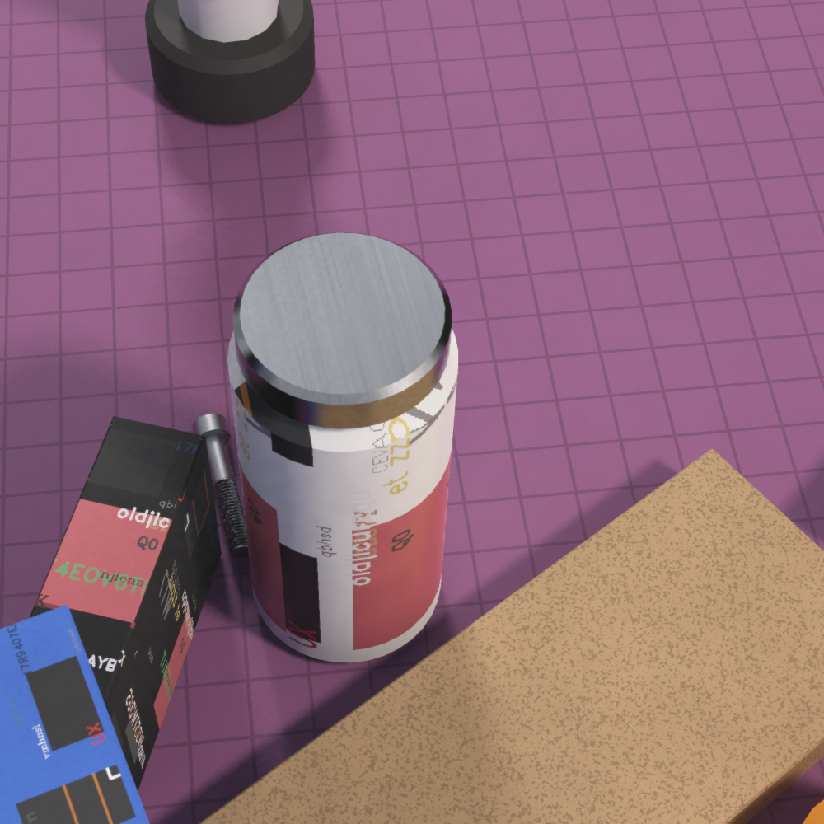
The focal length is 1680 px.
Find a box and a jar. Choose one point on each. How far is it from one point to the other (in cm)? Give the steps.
Box: at (138, 572), depth ≈ 49.0 cm
Jar: at (344, 441), depth ≈ 44.7 cm
Gap in the image plane ≈ 7.3 cm
Depth gap = 49.0 − 44.7 = 4.3 cm
Straight-line distance = √(gap in the image plane² + depth gap²) = √(7.3² + 4.3²) = 8.5 cm
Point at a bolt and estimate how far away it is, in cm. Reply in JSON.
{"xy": [224, 481], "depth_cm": 58.4}
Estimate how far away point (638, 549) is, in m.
0.555
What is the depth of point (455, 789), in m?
0.506
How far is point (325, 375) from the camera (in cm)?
43.7
